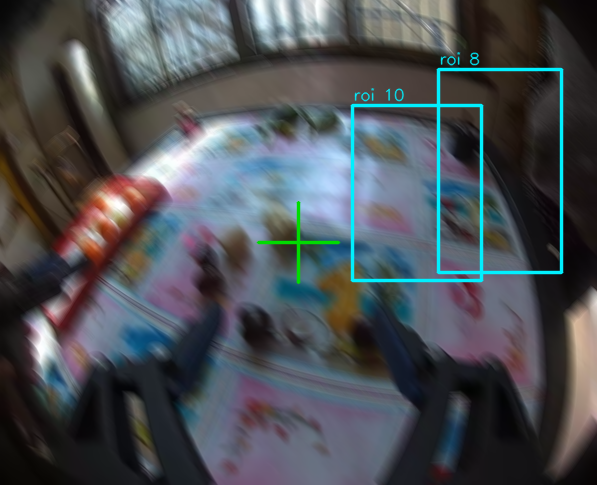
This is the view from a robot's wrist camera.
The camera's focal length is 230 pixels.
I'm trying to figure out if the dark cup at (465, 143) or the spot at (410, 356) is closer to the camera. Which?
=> The closer one is the spot at (410, 356).
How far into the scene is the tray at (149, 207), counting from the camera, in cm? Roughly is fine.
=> It's 31 cm away.
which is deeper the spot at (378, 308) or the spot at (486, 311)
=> The more distant is the spot at (486, 311).
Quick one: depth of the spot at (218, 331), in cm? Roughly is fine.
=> Somewhere near 10 cm.
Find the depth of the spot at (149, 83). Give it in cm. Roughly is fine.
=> 123 cm, roughly.
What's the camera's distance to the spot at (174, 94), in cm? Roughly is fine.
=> It's about 115 cm away.
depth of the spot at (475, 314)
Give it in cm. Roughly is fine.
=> Approximately 16 cm.
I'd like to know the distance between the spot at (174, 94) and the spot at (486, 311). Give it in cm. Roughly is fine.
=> About 178 cm, straight-line.
